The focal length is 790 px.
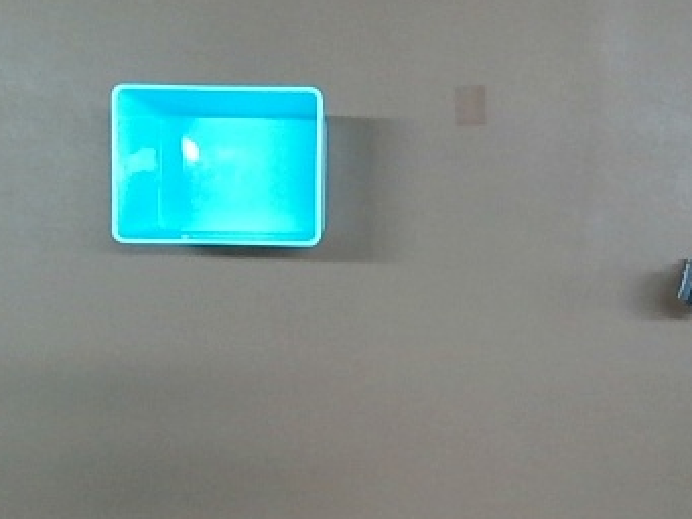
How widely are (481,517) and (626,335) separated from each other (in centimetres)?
18.4

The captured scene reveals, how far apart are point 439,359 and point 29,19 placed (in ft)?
1.35

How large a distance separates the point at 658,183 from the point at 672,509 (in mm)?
259

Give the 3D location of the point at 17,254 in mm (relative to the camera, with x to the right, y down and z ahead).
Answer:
(-254, -3, 645)

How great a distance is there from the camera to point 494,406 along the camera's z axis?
606mm

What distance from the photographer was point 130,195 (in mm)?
588

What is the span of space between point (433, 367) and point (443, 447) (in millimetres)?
64

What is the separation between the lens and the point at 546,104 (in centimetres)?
59.6

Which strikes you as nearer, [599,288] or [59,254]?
[599,288]

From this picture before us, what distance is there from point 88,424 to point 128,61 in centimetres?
28.5

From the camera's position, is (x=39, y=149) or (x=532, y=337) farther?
(x=39, y=149)

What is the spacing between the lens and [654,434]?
1.944 feet

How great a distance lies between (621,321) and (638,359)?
0.109 feet

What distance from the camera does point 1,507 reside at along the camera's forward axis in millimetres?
652

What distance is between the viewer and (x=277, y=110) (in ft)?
1.99

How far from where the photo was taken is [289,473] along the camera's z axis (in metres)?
0.63

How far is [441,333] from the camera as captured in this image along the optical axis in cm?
61.0

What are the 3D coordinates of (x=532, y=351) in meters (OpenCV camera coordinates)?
(0.147, 0.072, 0.602)

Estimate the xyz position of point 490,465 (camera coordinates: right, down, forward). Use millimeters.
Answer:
(114, 163, 608)

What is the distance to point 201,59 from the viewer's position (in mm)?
625
